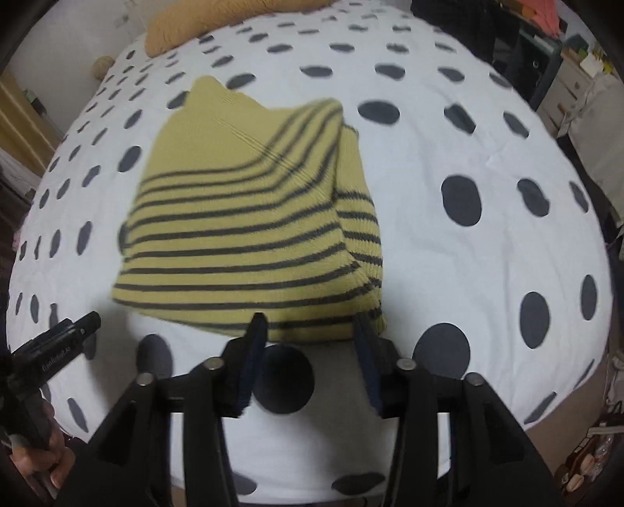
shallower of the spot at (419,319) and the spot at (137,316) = spot at (419,319)
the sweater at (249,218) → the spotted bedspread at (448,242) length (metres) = 0.190
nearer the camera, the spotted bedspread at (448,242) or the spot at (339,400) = spot at (339,400)
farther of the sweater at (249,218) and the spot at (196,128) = spot at (196,128)
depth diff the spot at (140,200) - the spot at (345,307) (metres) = 0.036
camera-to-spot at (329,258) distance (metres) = 0.175
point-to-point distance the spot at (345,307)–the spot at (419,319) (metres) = 0.077
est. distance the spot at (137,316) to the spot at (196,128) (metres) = 0.230
